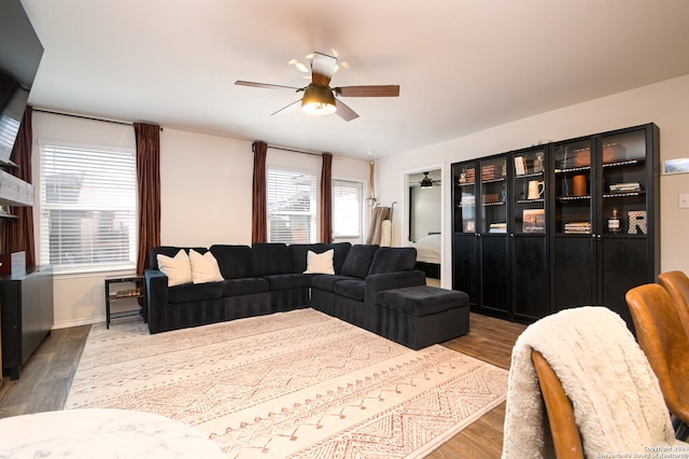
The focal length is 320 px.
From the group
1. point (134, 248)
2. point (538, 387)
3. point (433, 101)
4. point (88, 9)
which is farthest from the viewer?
point (134, 248)

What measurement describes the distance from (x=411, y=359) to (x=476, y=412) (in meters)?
0.86

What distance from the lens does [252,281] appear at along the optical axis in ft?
14.3

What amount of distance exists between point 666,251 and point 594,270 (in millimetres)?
627

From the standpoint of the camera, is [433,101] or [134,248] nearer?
[433,101]

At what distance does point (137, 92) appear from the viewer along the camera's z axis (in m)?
3.45

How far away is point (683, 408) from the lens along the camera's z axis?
1128 mm

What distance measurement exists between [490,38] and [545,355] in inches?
103

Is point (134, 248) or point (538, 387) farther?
point (134, 248)

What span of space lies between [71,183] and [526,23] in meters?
5.17

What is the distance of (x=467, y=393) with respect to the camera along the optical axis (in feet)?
7.70

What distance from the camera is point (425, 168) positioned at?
574cm

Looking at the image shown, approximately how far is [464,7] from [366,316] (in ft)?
9.94

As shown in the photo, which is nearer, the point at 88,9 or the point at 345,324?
the point at 88,9

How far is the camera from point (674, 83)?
125 inches

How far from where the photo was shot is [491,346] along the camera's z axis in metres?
3.26

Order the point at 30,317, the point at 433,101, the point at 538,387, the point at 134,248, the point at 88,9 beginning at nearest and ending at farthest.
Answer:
the point at 538,387 < the point at 88,9 < the point at 30,317 < the point at 433,101 < the point at 134,248

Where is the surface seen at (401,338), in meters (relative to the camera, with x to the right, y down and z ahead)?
(0.58, 1.12, 3.29)

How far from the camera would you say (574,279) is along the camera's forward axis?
11.8 feet

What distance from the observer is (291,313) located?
456 centimetres

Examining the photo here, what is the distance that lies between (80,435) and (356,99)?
143 inches

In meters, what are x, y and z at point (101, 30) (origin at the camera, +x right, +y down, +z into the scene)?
(-1.82, -1.49, 2.40)

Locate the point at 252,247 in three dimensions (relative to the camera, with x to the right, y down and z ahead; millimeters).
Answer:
(-1450, 280, 5051)
